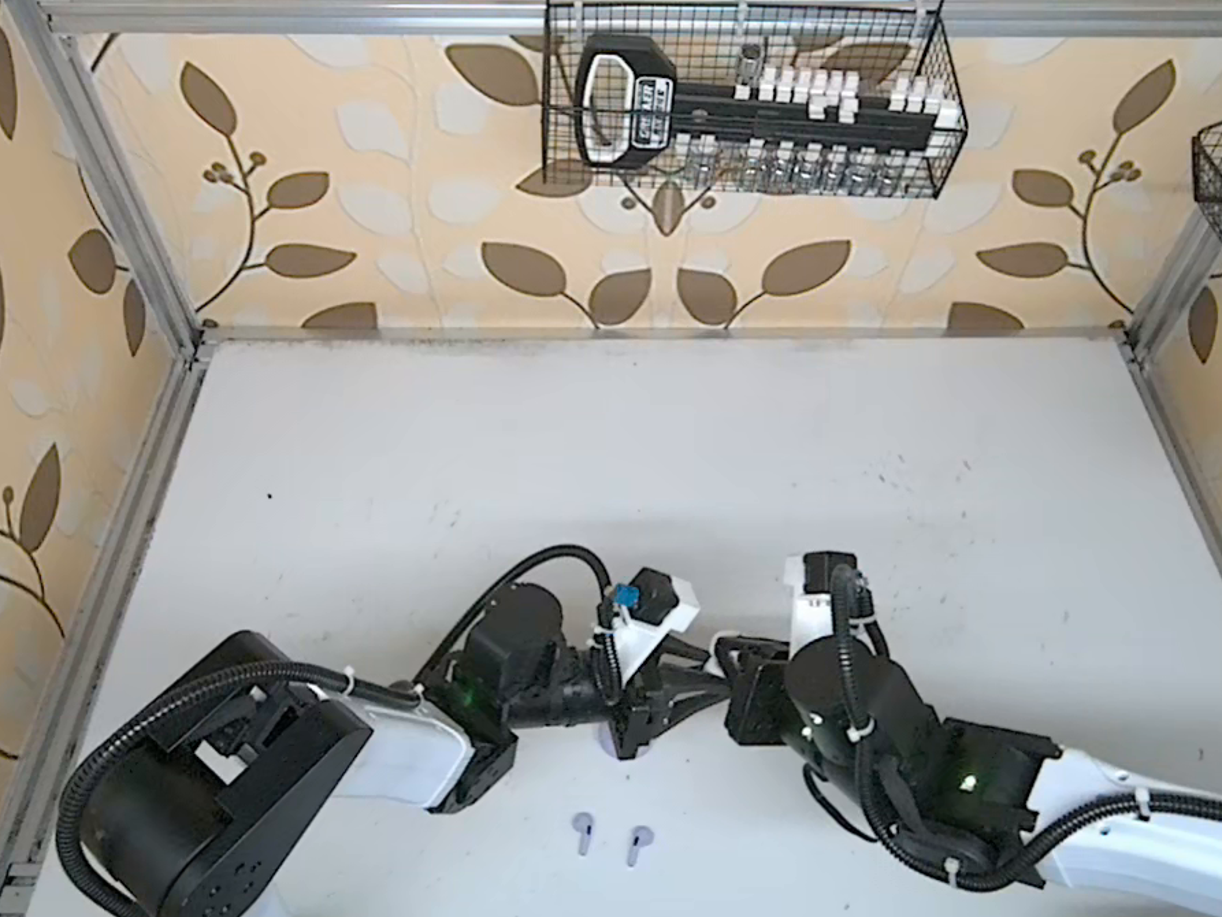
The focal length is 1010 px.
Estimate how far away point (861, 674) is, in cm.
59.9
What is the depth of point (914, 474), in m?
1.09
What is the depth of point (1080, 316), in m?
1.24
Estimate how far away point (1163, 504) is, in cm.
107.8
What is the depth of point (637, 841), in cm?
84.3
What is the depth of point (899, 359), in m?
1.21
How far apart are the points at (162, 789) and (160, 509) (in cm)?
66.7
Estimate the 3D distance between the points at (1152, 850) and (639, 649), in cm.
35.0
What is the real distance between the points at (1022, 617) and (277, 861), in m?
0.75
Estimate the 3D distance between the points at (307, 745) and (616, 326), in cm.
82.7
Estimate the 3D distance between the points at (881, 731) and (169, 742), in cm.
38.5
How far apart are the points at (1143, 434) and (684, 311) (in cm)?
54.2
